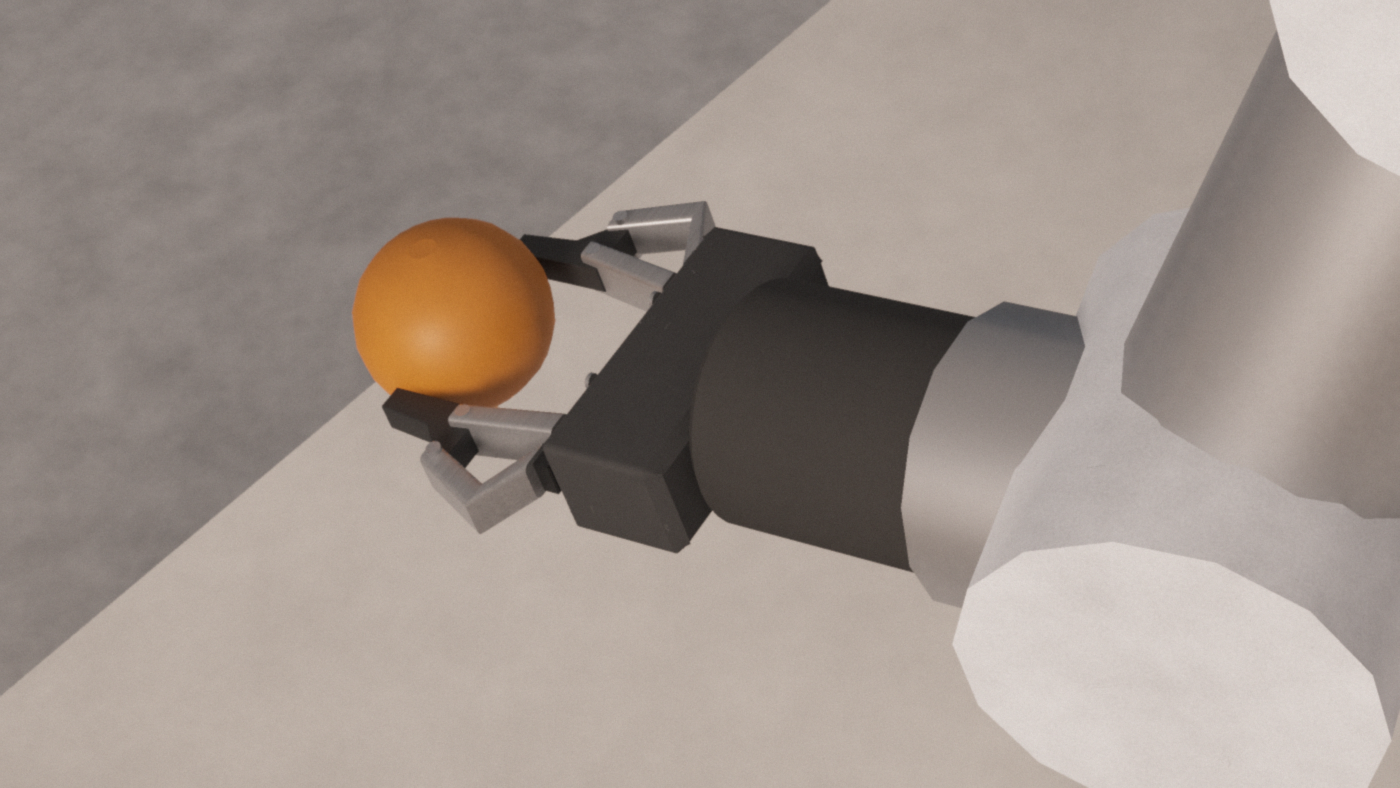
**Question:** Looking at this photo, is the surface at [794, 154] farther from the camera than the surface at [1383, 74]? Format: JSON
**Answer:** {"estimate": true}

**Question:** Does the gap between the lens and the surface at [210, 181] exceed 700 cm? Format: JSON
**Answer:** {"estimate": false}

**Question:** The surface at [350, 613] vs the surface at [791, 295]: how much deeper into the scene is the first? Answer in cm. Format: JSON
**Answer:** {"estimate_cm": 38.5}

